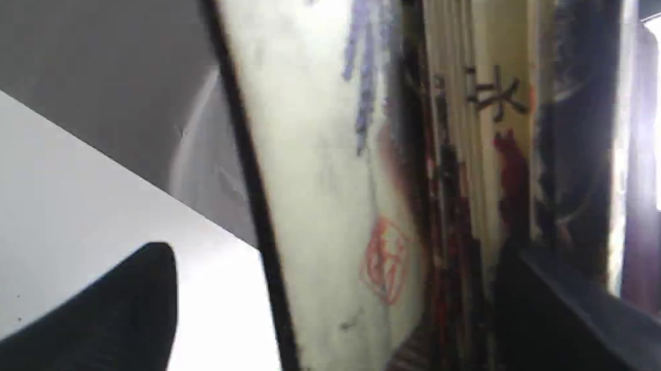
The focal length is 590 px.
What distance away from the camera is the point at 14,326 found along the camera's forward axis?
0.242 m

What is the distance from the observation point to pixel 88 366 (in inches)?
3.22

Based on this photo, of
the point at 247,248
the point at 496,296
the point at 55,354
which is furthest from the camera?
the point at 247,248

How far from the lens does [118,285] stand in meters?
0.097

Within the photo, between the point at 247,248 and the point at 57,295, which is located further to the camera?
the point at 247,248

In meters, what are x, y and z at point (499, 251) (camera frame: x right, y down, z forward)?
(0.034, 0.013, 0.120)

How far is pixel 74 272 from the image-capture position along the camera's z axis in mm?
292

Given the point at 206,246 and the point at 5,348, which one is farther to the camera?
the point at 206,246

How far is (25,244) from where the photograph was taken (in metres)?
0.269

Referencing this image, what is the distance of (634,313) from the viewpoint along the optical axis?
0.287ft

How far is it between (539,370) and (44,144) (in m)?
0.289

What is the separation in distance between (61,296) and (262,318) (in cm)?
22.5

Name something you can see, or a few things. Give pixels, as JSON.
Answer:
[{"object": "folding fan", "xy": [324, 169]}]

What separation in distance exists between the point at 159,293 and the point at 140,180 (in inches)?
12.05

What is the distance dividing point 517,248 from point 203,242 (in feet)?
1.176

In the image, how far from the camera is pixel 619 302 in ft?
0.300

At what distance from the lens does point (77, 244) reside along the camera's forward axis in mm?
303

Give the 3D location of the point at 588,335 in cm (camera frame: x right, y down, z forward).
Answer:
(3.6, 2.1, 8.5)
